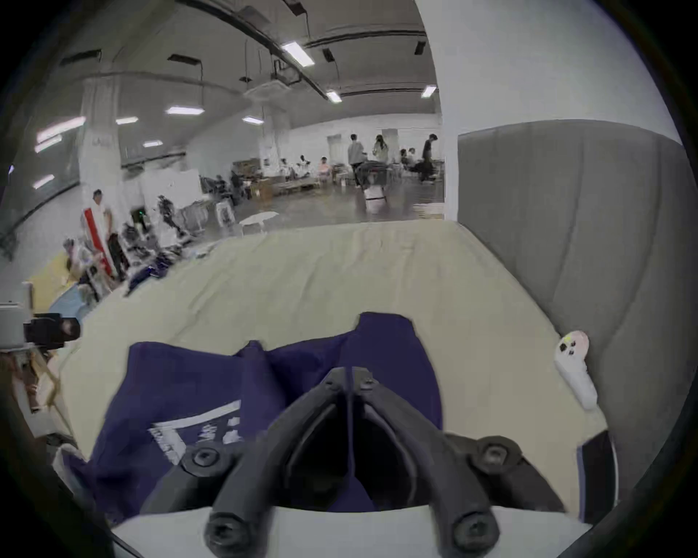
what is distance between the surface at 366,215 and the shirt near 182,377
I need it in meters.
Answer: I get 3.011m.
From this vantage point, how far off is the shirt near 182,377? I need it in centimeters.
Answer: It's roughly 24.6cm from the lens.
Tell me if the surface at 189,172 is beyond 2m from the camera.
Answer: yep
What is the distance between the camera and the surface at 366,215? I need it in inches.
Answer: Around 117.6in.
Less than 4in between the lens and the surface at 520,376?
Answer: nope
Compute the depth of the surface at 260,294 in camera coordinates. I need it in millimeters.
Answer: About 476mm from the camera.
